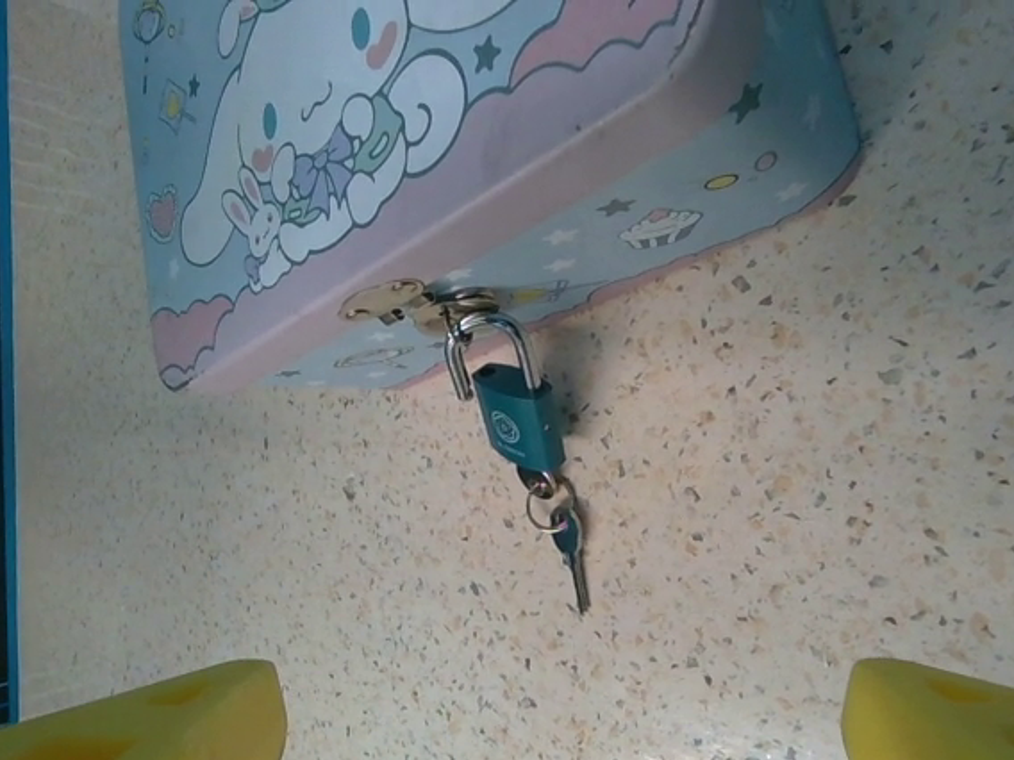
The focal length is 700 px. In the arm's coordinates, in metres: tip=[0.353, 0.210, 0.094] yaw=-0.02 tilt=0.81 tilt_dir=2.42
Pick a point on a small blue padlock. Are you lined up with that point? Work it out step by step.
Small blue padlock: pixel (516, 396)
Spot straight below the gripper: (793, 593)
Gap right in the image ≈ -0.059 m
Gap up in the image ≈ 0.047 m
Image right, in the arm's axes = (cos(yaw), sin(yaw)) = (cos(-0.02), sin(-0.02)) = (1.000, -0.020)
Image up, in the arm's axes = (-sin(yaw), cos(yaw)) = (0.020, 1.000)
Move = gap right × image right + gap up × image up = -0.059 × (1.000, -0.020) + 0.047 × (0.020, 1.000) = (-0.058, 0.048) m
Goal = tip + move = (0.353, 0.210) + (-0.058, 0.048) = (0.295, 0.258) m
Distance to move = √((-0.058)² + 0.048²) = 0.075 m
Lined up (within 0.02 m)? 0.075 ≥ 0.02, so no
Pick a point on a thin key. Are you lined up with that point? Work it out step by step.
Thin key: pixel (568, 539)
Spot straight below the gripper: (793, 593)
Gap right in the image ≈ -0.062 m
Gap up in the image ≈ 0.009 m
Image right, in the arm's axes = (cos(yaw), sin(yaw)) = (cos(-0.02), sin(-0.02)) = (1.000, -0.020)
Image up, in the arm's axes = (-sin(yaw), cos(yaw)) = (0.020, 1.000)
Move = gap right × image right + gap up × image up = -0.062 × (1.000, -0.020) + 0.009 × (0.020, 1.000) = (-0.062, 0.010) m
Goal = tip + move = (0.353, 0.210) + (-0.062, 0.010) = (0.291, 0.220) m
Distance to move = √((-0.062)² + 0.010²) = 0.063 m
Lined up (within 0.02 m)? 0.063 ≥ 0.02, so no
